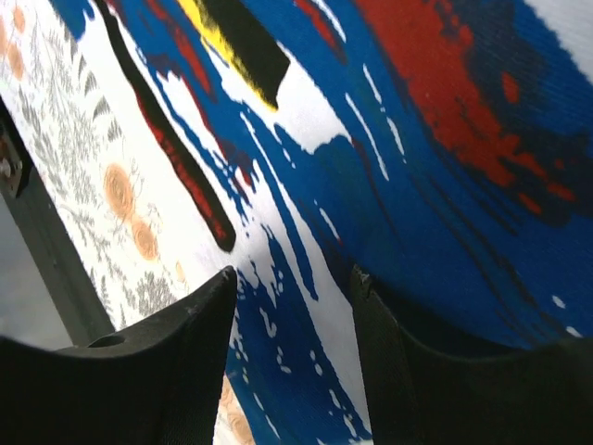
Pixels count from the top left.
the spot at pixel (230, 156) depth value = 7.0 inches
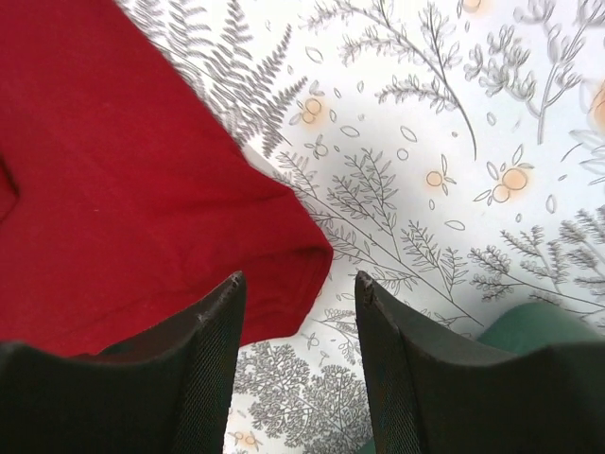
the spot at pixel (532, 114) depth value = 7.5 inches
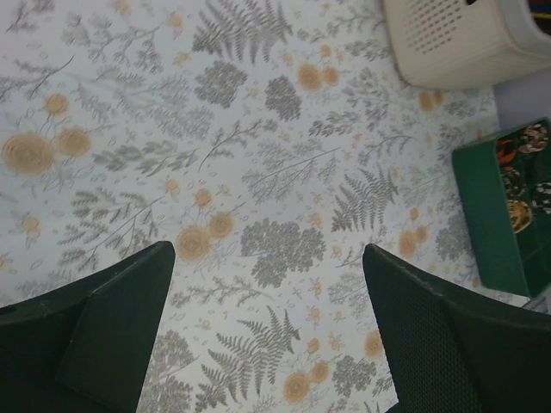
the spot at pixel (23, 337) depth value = 2.4 inches
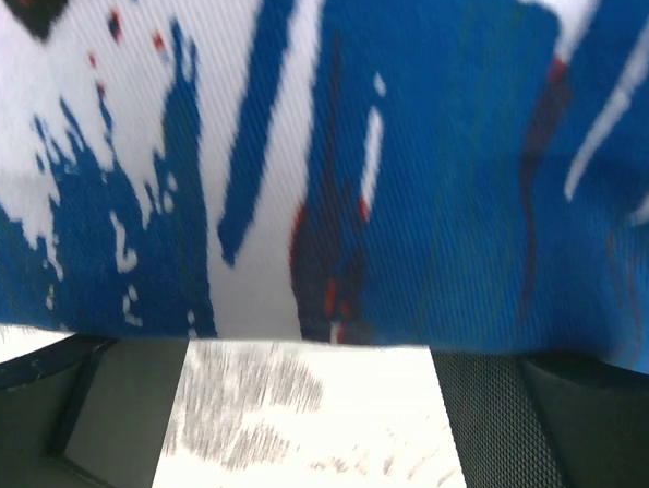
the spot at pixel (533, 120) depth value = 3.6 inches
